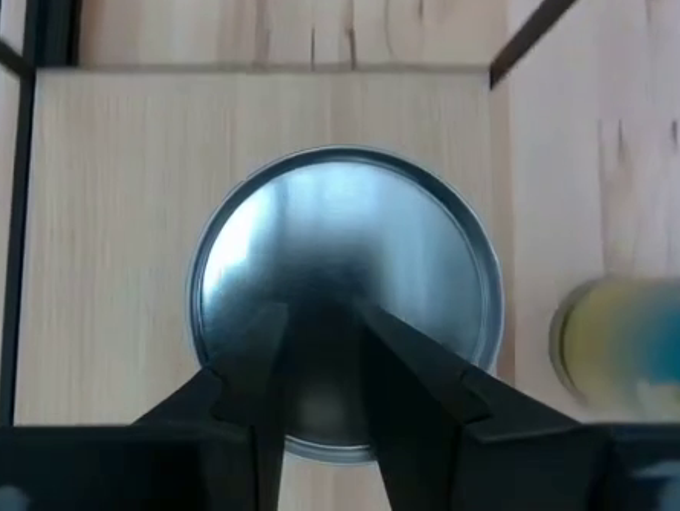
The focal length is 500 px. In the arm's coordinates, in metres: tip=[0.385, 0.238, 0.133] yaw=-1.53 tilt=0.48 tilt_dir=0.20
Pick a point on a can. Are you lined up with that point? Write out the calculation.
Can: pixel (656, 337)
Going straight down, the gripper lands at: (319, 312)
Gap right in the picture ≈ 0.119 m
Gap up in the picture ≈ -0.007 m
Picture right, in the arm's axes = (cos(yaw), sin(yaw)) = (cos(-1.53), sin(-1.53)) = (0.041, -0.999)
Picture up, in the arm's axes = (-sin(yaw), cos(yaw)) = (0.999, 0.041)
Move = gap right × picture right + gap up × picture up = 0.119 × (0.041, -0.999) + (-0.007) × (0.999, 0.041) = (-0.002, -0.119) m
New position = tip + move = (0.385, 0.238) + (-0.002, -0.119) = (0.383, 0.119) m
Distance to move = √((-0.002)² + (-0.119)²) = 0.119 m
Lined up (within 0.02 m)? 0.119 ≥ 0.02, so no
